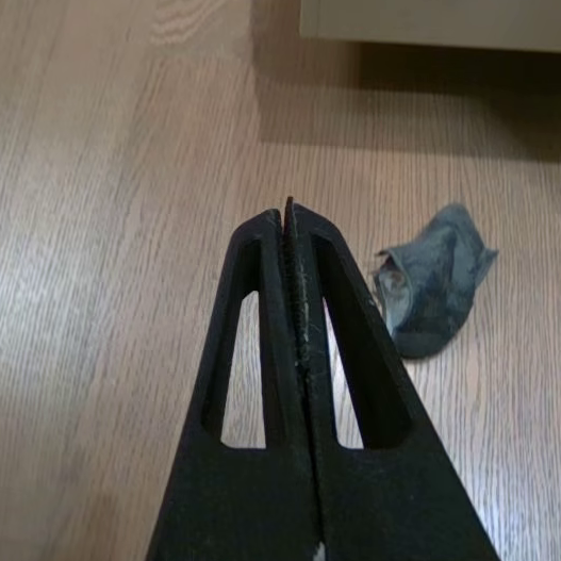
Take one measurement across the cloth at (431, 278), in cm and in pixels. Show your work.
Real size: about 10.1 cm
Opposite edges: (406, 242), (462, 324)
Size in the image = sqrt((462 - 406)^2 + (324 - 242)^2) = 99 px
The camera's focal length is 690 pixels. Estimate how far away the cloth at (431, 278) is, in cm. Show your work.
Distance from the camera = focal length * real size / size in the image = 690 * 10.1 / 99 = 70.4 cm
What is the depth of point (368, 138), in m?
0.833
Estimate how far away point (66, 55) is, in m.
0.914
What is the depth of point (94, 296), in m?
0.773
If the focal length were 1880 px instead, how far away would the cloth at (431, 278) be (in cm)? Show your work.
Distance from the camera = focal length * real size / size in the image = 1880 * 10.1 / 99 = 191.8 cm
